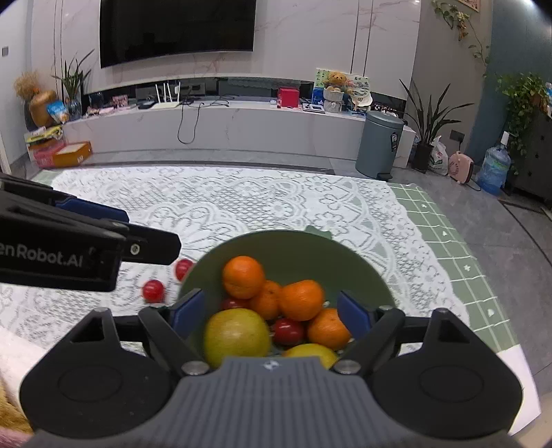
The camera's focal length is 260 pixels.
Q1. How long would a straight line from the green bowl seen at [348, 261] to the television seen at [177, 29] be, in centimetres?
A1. 191.3 cm

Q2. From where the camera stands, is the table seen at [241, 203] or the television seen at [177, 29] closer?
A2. the table

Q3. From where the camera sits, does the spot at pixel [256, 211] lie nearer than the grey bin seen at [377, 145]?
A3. yep

